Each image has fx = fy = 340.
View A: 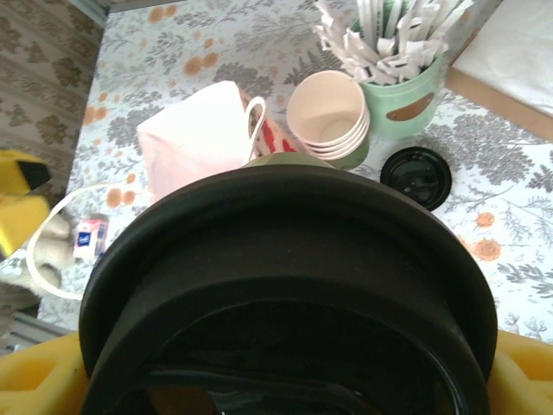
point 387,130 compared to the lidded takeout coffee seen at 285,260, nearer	The lidded takeout coffee seen at 285,260.
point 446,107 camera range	477 mm.
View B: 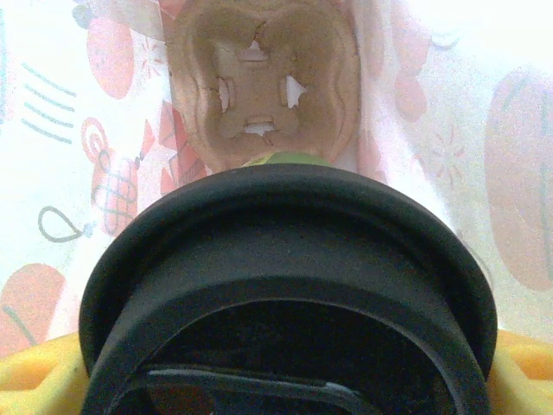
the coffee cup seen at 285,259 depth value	53 mm.
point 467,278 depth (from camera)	62 mm.
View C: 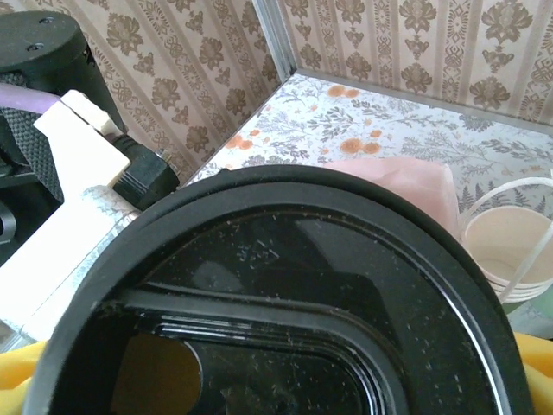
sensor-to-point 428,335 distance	65 mm.
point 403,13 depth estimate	607 mm.
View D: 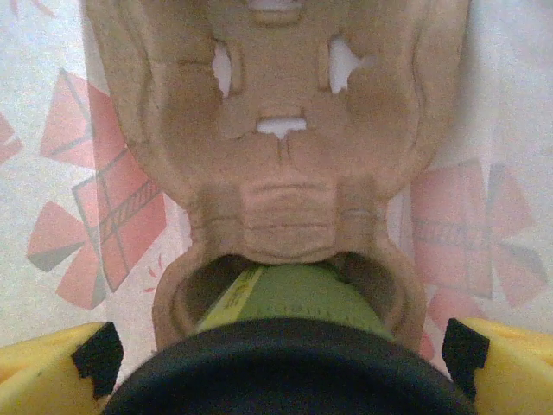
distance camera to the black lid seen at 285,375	61 mm.
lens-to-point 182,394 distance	60 mm.
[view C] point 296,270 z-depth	70 mm.
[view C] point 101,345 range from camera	62 mm.
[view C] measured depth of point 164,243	64 mm.
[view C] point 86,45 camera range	149 mm.
